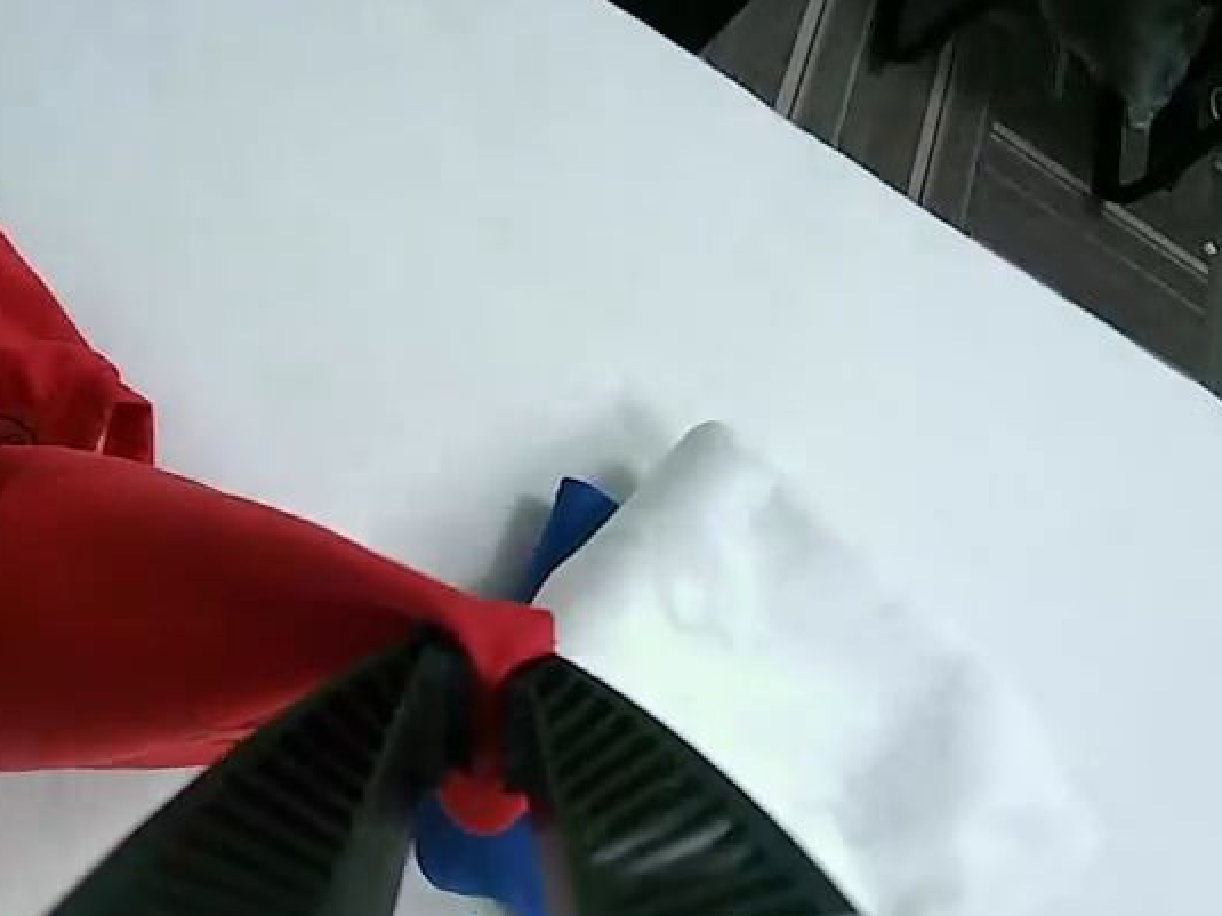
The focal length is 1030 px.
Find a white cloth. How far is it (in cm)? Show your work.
Pixel: (713, 601)
Edges: (616, 515), (1036, 902)
Span in pixels = sqrt((1036 - 616)^2 + (902 - 515)^2) = 571 px
Physical span ≈ 16.1 cm
Distance from the camera = focal length * physical span / span in pixels = 1030 * 16.1 / 571 = 29.0 cm
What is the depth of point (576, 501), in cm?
30.6
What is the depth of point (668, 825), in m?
0.10
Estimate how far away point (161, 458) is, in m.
0.28
